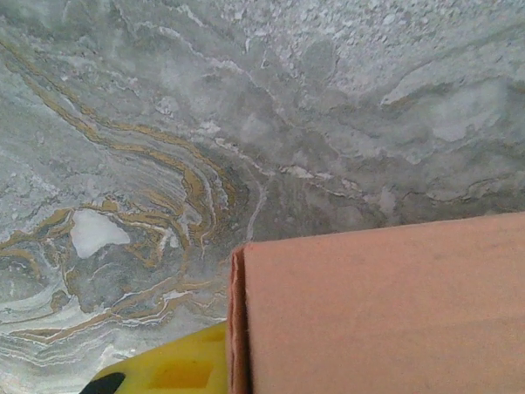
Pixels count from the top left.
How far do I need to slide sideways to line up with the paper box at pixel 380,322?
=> 0.021 meters right
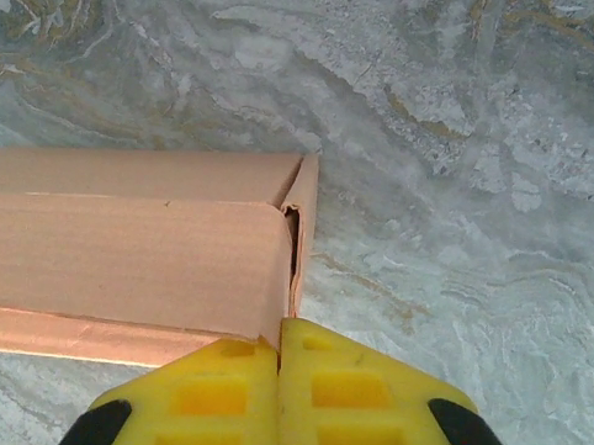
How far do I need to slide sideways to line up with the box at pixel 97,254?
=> 0.036 meters left
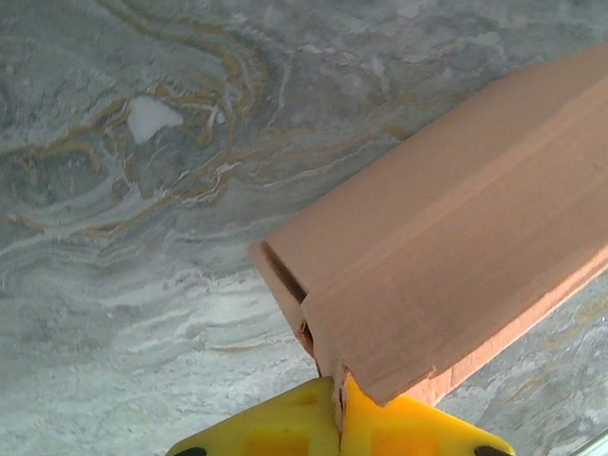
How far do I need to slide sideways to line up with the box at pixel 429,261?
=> 0.019 meters right
